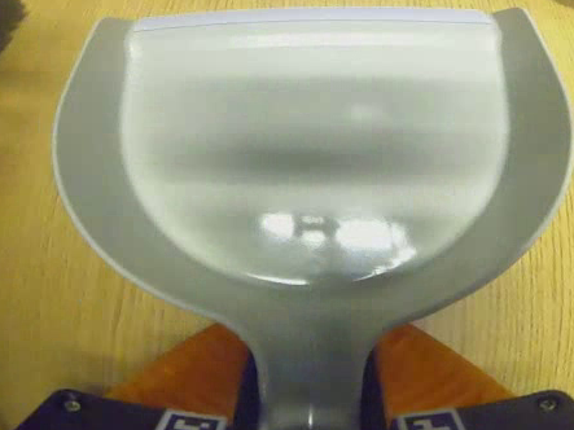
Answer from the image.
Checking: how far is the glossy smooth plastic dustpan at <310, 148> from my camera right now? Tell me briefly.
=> Estimated at 169 mm.
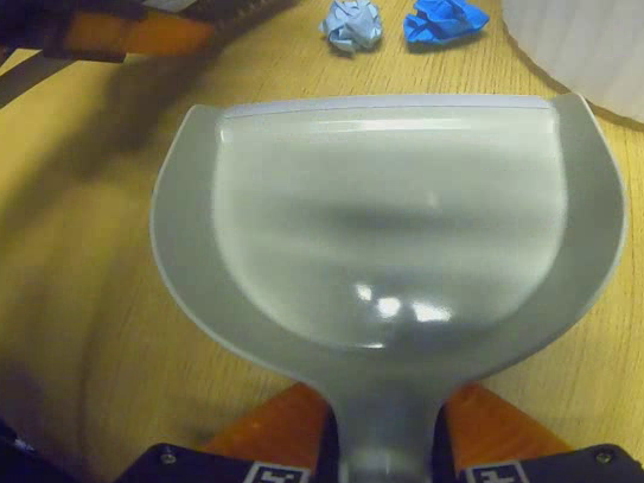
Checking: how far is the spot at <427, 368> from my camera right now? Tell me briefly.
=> Estimated at 134 mm.
